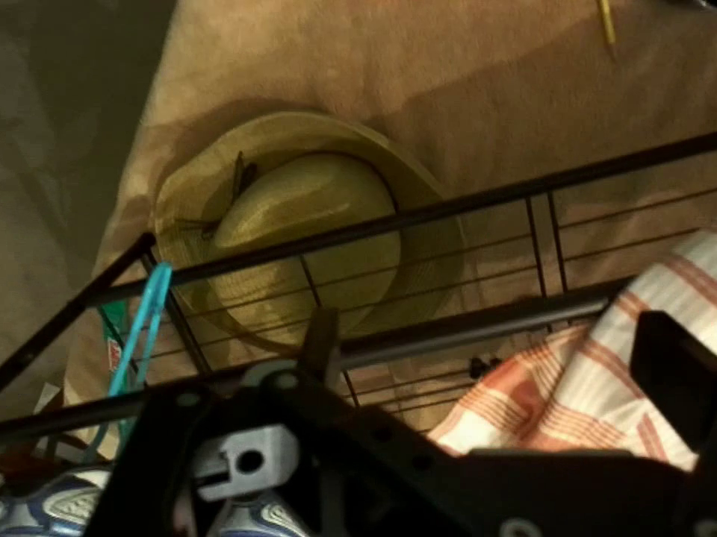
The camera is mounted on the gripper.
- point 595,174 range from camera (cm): 38.6
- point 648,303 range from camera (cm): 24.9
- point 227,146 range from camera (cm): 50.8
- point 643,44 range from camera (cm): 49.3
